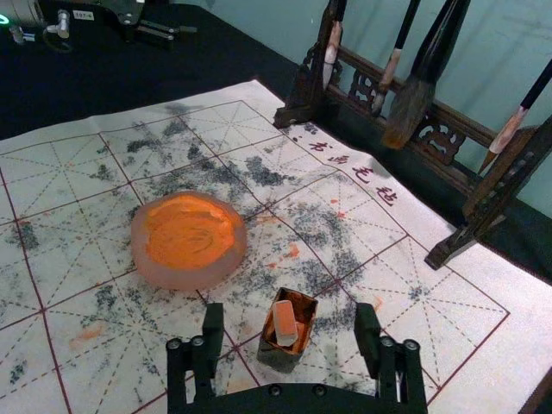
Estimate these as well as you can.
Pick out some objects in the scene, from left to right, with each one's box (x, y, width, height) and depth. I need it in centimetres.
- calligraphy practice mat: [0, 81, 552, 333]; 23.0 cm
- orange paint dish: [131, 191, 116, 100]; 27.8 cm
- wooden brush stand: [274, 0, 278, 269]; 31.3 cm
- calligraphy brush: [323, 0, 24, 90]; 37.5 cm
- calligraphy brush: [372, 0, 48, 116]; 32.8 cm
- calligraphy brush: [382, 0, 88, 149]; 29.2 cm
- calligraphy brush: [478, 60, 74, 113]; 24.8 cm

